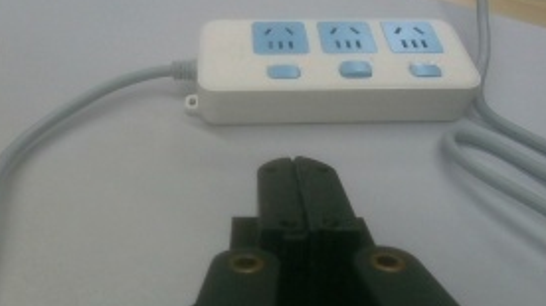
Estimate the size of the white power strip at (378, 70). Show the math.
Actual size ≈ 16.5 cm
Opposite edges: (198, 72), (477, 69)
Size in the image = √((477 − 198)² + (72 − 69)²) = 279 px
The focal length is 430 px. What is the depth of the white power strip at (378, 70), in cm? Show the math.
Distance = focal length × actual size ÷ size in the image = 430 × 16.5 ÷ 279 = 25.4 cm
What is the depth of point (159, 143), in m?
0.252
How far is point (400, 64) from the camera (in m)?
0.256
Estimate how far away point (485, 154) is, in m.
0.249
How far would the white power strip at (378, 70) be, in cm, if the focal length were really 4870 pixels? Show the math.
Distance = focal length × actual size ÷ size in the image = 4870 × 16.5 ÷ 279 = 288.0 cm
